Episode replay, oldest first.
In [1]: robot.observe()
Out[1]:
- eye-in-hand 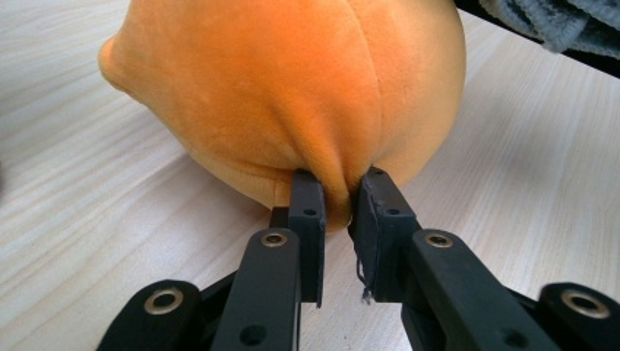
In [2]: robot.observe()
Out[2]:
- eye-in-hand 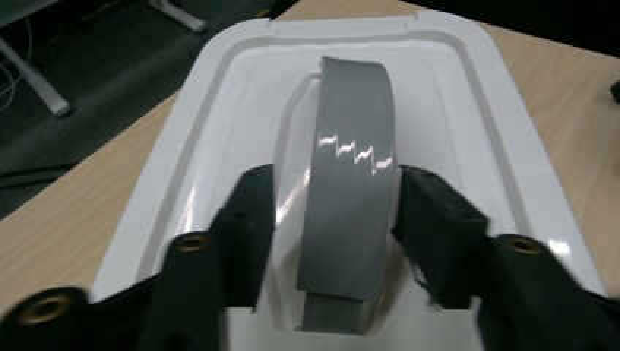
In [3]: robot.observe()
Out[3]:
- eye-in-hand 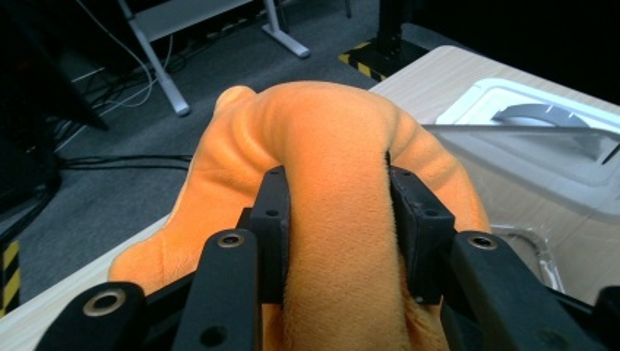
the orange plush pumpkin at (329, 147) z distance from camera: 9.3 cm
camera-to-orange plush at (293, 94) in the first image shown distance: 9.7 cm
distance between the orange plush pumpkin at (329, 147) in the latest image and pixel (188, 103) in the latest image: 182.0 cm
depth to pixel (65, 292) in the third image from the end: 11.8 cm
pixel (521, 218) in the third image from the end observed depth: 17.1 cm
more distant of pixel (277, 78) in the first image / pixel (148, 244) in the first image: Pixel (148, 244) in the first image
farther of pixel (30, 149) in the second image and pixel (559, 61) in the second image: Pixel (30, 149) in the second image
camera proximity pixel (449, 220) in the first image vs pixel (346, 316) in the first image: Pixel (346, 316) in the first image
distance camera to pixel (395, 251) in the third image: 8.1 cm
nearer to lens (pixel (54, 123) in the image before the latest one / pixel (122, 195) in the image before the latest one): Pixel (122, 195) in the image before the latest one
